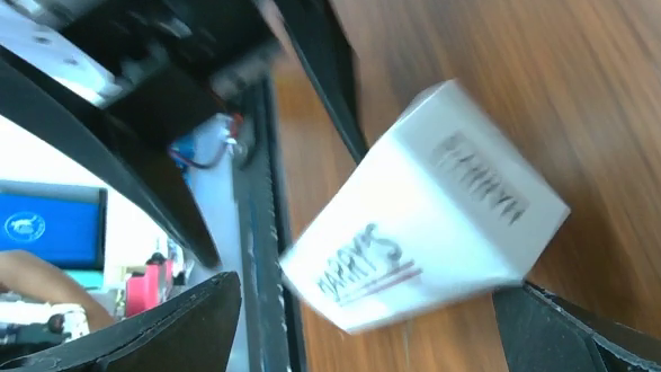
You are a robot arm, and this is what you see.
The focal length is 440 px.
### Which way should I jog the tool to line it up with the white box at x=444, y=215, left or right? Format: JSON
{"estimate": "right"}

